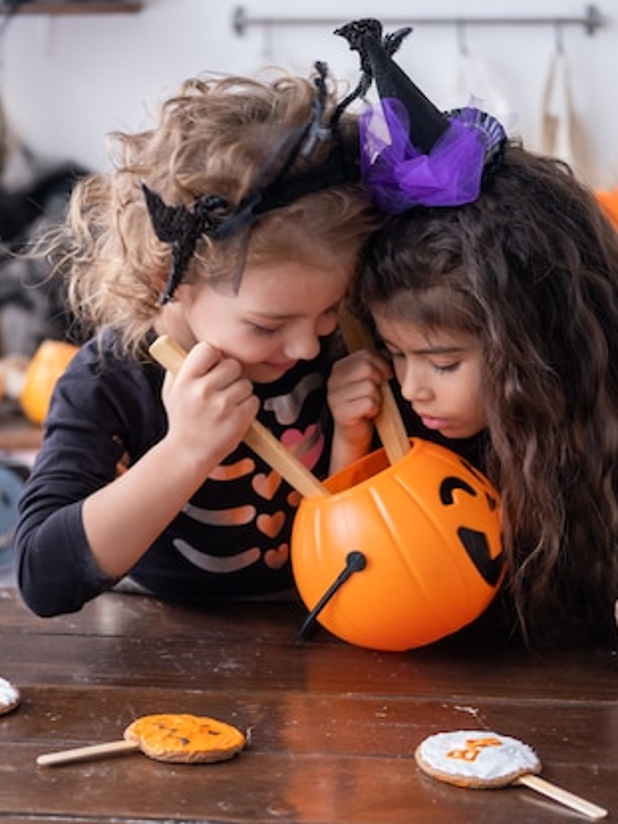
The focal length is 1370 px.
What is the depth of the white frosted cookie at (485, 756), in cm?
92.8
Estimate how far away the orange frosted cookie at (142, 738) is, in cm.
95.6
